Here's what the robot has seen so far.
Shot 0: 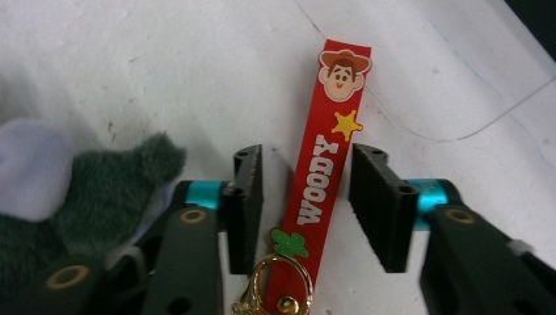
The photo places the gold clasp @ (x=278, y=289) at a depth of 102 millimetres.
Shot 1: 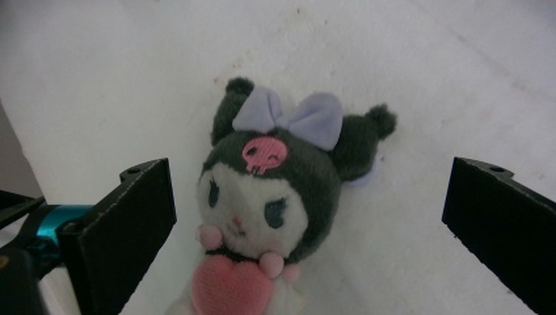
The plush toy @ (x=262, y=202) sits 108 millimetres from the camera.
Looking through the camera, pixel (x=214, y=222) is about 115 millimetres away.
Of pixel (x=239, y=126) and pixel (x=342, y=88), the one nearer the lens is pixel (x=239, y=126).
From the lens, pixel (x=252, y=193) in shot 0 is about 75 millimetres away.
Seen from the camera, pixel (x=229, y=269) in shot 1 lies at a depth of 108 millimetres.
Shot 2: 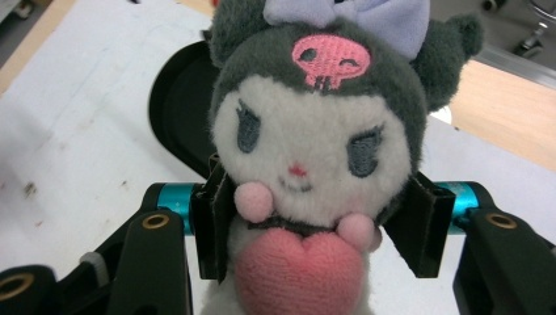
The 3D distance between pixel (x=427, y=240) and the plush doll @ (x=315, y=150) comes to 42 millimetres.
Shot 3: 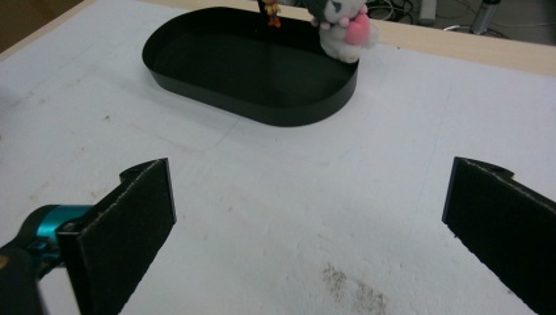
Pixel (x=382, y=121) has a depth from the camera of 299 millimetres.
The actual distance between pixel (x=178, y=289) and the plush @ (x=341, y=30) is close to 278 millimetres.
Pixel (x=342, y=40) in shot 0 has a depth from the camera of 110 millimetres.
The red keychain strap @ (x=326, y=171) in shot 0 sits 101 millimetres from the camera.
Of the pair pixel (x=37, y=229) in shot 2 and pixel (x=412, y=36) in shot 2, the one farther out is pixel (x=37, y=229) in shot 2.
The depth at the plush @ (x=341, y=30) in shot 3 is 282 millimetres.
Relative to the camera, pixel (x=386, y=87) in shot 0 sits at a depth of 110 millimetres.
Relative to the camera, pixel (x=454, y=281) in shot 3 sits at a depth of 204 millimetres.
